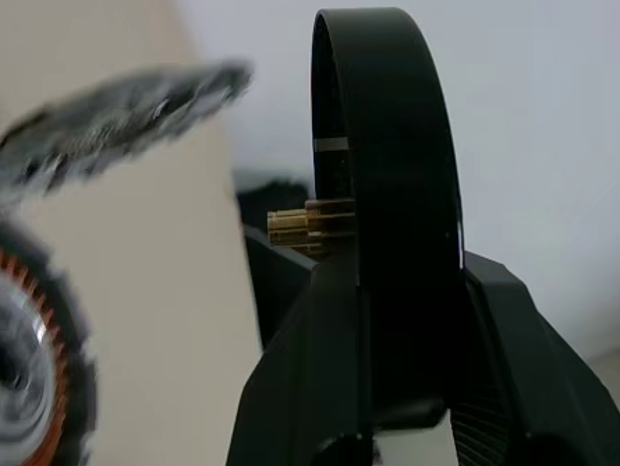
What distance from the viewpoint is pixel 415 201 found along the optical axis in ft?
0.241

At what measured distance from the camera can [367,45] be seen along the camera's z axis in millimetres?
84

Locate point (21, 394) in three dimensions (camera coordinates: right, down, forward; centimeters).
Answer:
(-8.9, 4.9, 17.6)

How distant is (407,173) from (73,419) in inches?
6.67

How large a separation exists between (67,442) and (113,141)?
10.2cm

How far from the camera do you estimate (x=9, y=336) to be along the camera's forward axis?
176mm

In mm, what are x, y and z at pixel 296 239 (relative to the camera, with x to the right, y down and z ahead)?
(-3, 1, 103)

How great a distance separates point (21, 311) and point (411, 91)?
15.7 centimetres

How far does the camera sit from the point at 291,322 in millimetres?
70

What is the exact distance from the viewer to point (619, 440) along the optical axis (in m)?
0.061

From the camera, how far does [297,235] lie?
10.2cm

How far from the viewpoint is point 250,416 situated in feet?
0.216

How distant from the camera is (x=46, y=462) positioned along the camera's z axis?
0.588 ft

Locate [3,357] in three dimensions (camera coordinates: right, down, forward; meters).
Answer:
(-0.092, 0.037, 0.172)

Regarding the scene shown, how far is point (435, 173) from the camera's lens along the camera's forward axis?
74 mm

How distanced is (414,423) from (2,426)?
139mm

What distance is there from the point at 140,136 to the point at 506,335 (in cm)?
14.4

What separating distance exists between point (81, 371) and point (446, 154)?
176 mm
